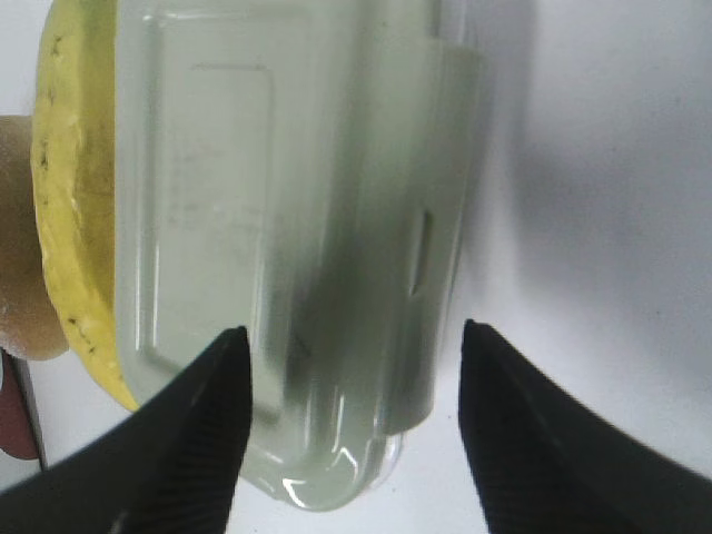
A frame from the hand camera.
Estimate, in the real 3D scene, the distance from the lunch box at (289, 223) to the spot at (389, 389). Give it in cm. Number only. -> 4.7
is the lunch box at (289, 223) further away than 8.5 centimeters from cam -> Yes
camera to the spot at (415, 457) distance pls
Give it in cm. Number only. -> 19.3
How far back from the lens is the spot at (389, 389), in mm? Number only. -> 132
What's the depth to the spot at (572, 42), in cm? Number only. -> 14.8
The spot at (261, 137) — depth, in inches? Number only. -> 5.2
